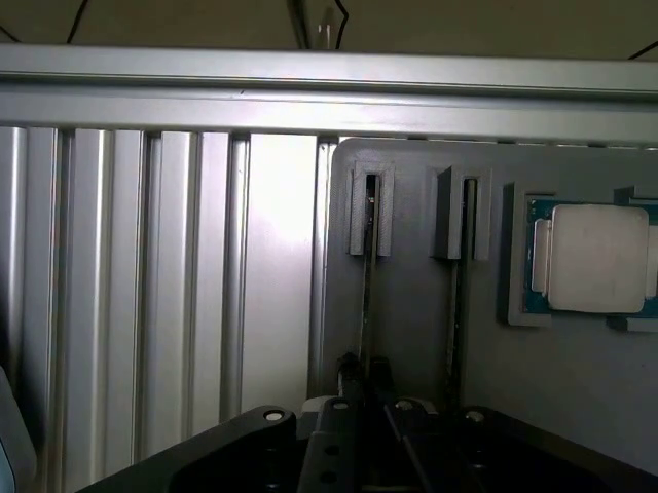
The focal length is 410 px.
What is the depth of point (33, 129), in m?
0.181
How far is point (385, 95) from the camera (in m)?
0.182
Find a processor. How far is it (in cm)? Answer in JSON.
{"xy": [595, 258], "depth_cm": 15.7}
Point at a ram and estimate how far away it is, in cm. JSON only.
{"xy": [367, 298], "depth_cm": 16.8}
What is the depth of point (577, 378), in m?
0.171
